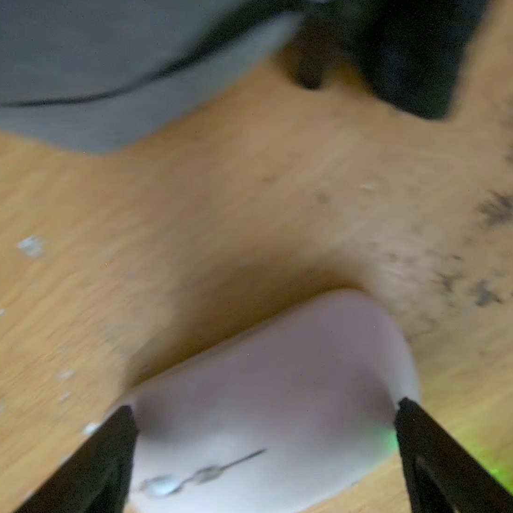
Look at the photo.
Operator: What is the depth value of the white mouse located at (270, 378)? (Unit: inches) Round it.
Robot: 4 inches
